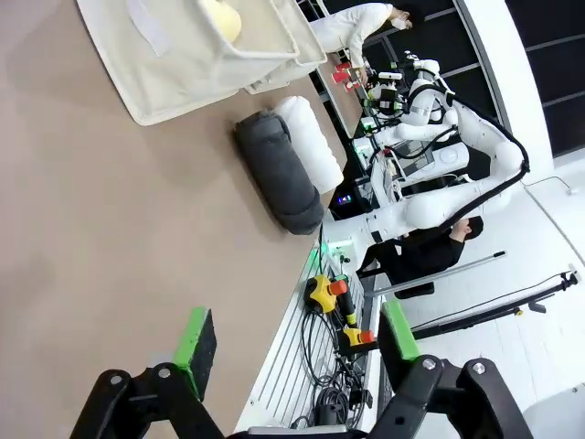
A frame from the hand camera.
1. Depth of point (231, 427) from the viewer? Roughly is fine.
31 cm
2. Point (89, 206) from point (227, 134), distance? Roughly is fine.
28 cm
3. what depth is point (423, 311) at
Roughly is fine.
298 cm
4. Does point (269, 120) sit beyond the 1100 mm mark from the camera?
nope
